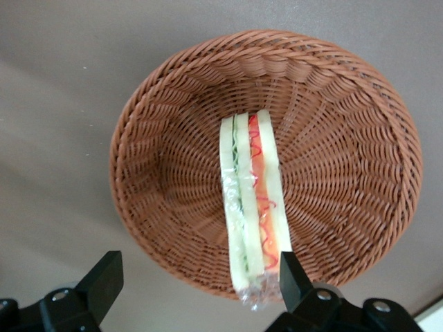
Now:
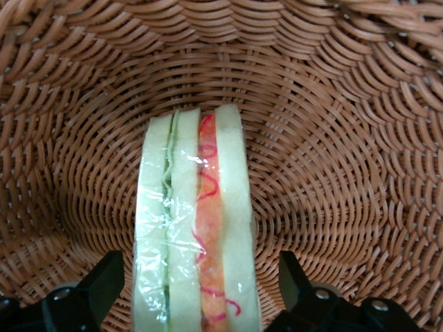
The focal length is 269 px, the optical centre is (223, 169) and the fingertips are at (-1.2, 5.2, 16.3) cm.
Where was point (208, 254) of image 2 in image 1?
[259, 180]
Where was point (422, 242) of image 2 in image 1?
[379, 181]
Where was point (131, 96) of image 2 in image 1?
[208, 108]
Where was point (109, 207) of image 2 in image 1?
[192, 173]
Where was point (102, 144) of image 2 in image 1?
[191, 136]
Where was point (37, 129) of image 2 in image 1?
[157, 129]
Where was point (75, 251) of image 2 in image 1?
[168, 203]
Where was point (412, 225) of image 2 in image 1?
[373, 172]
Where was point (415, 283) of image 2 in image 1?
[382, 210]
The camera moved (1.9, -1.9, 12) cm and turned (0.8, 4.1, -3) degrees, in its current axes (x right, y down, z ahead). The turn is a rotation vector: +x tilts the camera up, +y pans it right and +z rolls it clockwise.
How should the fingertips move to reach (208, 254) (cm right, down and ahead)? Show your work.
In image 1: (259, 180)
Lens distortion: small
Corrected for the turn = (259, 180) rotated by (-0.8, -4.1, 3) degrees = (239, 185)
Parallax in y = 185 - 254 = -69 px
Pixels from centre = 185 - 169 = 16 px
Depth = (focal length * move down - pixels from centre * move ahead) / parallax = (269 * (-1.9) - 16 * 12) / (-69) = (-511.1 - 192) / (-69) = -703.1 / (-69) = 10.2 cm
Right of the camera = (x - centre x) * depth / focal length = (208 - 223) * 10.2 / 269 = -0.6 cm
Down from the camera = (y - centre y) * depth / focal length = (254 - 169) * 10.2 / 269 = 3.2 cm
From the fingertips = (right, down, depth) - fingertips = (-0.6, 3.2, 10.2) - (-1.2, 5.2, 16.3) = (0.6, -2.0, -6.1) cm
Between the fingers? no
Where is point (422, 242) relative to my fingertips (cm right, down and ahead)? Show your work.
In image 1: (379, 181)
Lens distortion: small
Corrected for the turn = (379, 181) rotated by (-0.8, -4.1, 3) degrees = (354, 192)
Parallax in x = 354 - 422 = -68 px
Pixels from centre = 354 - 223 = 131 px
Depth = (focal length * move right - pixels from centre * move ahead) / parallax = (269 * 1.9 - 131 * 12) / (-68) = (511.1 - 1572) / (-68) = -1060.9 / (-68) = 15.6 cm
Right of the camera = (x - centre x) * depth / focal length = (422 - 223) * 15.6 / 269 = 11.5 cm
Down from the camera = (y - centre y) * depth / focal length = (242 - 169) * 15.6 / 269 = 4.2 cm
From the fingertips = (right, down, depth) - fingertips = (11.5, 4.2, 15.6) - (-1.2, 5.2, 16.3) = (12.7, -1.0, -0.7) cm
Between the fingers? no
